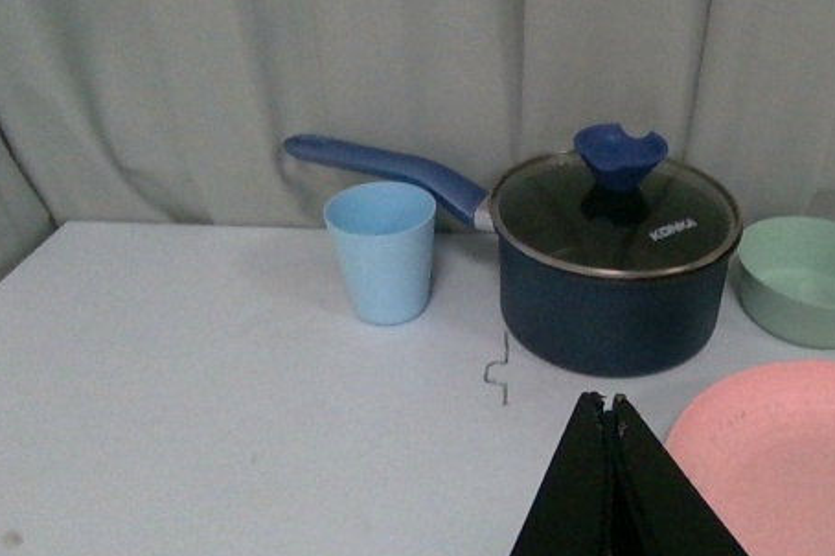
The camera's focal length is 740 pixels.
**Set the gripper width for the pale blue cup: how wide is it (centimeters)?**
6 cm

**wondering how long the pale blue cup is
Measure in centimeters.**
10 cm

